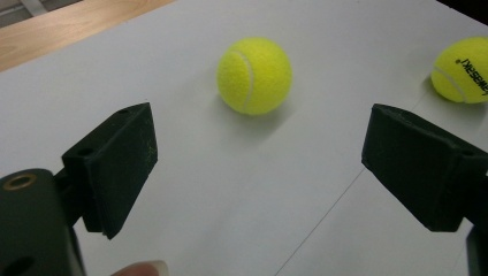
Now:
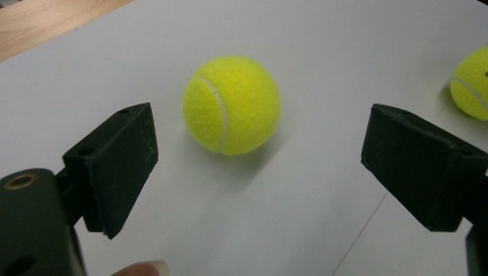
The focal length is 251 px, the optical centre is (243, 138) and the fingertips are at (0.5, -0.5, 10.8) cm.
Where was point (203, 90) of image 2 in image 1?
[235, 58]
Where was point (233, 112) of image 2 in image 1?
[257, 73]
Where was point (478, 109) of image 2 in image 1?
[451, 92]
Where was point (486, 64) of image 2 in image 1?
[456, 54]
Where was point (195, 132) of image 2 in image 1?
[226, 92]
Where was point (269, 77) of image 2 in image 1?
[284, 53]
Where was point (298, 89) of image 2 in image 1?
[305, 73]
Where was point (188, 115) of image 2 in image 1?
[222, 79]
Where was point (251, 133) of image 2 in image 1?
[270, 92]
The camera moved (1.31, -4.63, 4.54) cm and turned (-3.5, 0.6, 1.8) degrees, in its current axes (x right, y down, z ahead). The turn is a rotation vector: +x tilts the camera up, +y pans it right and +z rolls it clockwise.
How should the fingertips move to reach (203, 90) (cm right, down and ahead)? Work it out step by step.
In image 1: (235, 58)
Lens distortion: small
Corrected for the turn = (235, 58) rotated by (3.5, -0.6, -1.8) degrees = (229, 41)
Parallax in y = 41 - 90 = -49 px
Pixels from centre = 41 - 138 = -97 px
Depth = (focal length * move down - pixels from centre * move ahead) / parallax = (251 * (-4.63) - (-97) * 4.54) / (-49) = (-1162.13 - (-440.38)) / (-49) = -721.75 / (-49) = 14.7 cm
Right of the camera = (x - centre x) * depth / focal length = (203 - 243) * 14.7 / 251 = -2.3 cm
Down from the camera = (y - centre y) * depth / focal length = (90 - 138) * 14.7 / 251 = -2.8 cm
From the fingertips = (right, down, depth) - fingertips = (-2.3, -2.8, 14.7) - (0.5, -0.5, 10.8) = (-2.8, -2.3, 3.9) cm
Between the fingers? no
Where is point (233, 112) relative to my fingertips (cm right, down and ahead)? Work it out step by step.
In image 1: (257, 73)
Lens distortion: small
Corrected for the turn = (257, 73) rotated by (3.5, -0.6, -1.8) degrees = (252, 56)
Parallax in y = 56 - 112 = -56 px
Pixels from centre = 56 - 138 = -82 px
Depth = (focal length * move down - pixels from centre * move ahead) / parallax = (251 * (-4.63) - (-82) * 4.54) / (-56) = (-1162.13 - (-372.28)) / (-56) = -789.85 / (-56) = 14.1 cm
Right of the camera = (x - centre x) * depth / focal length = (233 - 243) * 14.1 / 251 = -0.6 cm
Down from the camera = (y - centre y) * depth / focal length = (112 - 138) * 14.1 / 251 = -1.5 cm
From the fingertips = (right, down, depth) - fingertips = (-0.6, -1.5, 14.1) - (0.5, -0.5, 10.8) = (-1.1, -1.0, 3.3) cm
Between the fingers? no
